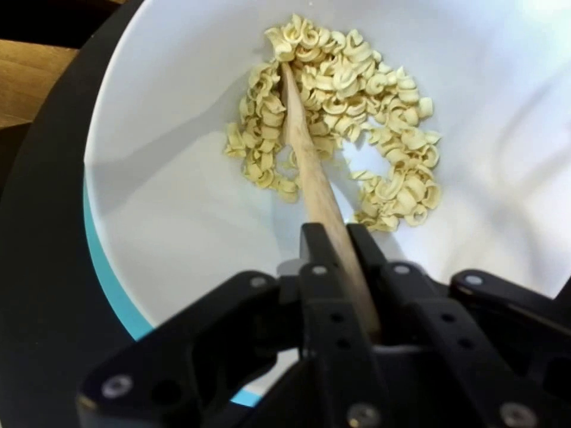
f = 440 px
The spoon @ column 315, row 179 closer than 12 inches to the lens? Return a boolean. -> True
How far is the pasta @ column 347, row 80 from me, looking through this camera? Give it in inches. -> Approx. 13.2 inches
Between the spot at pixel column 279, row 130 and the spot at pixel column 501, row 43, which is at greater depth? -> The spot at pixel column 279, row 130
the camera and the spot at pixel column 536, row 411 more than 1 inch apart? Return a boolean. -> True
Estimate how far from the lens the spot at pixel column 65, row 279 is. Give it in inches. -> Approx. 18.9 inches
what depth is the spot at pixel column 419, row 126 at
Give it in inches. -> Approx. 13.5 inches
Give me the depth of the spot at pixel column 102, row 383. Give it in inches. -> Approx. 3.3 inches
Is the spot at pixel column 505, row 182 in excess of 5 inches from the lens? Return a boolean. -> True
